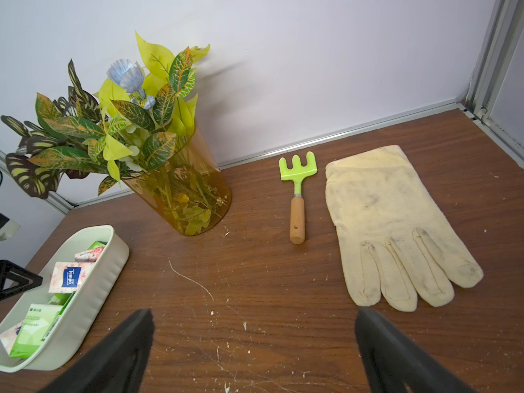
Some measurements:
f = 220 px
Counting only the direction the gripper points, the soiled glove at pixel (389, 225) is ahead of the jaw tips by 20 centimeters.
Compared with the jaws, the soiled glove at pixel (389, 225) is off to the right.
To be level with the green rake at pixel (298, 190), the gripper must still advance 31 centimeters.
The side of the gripper that the green rake at pixel (298, 190) is on is the right.
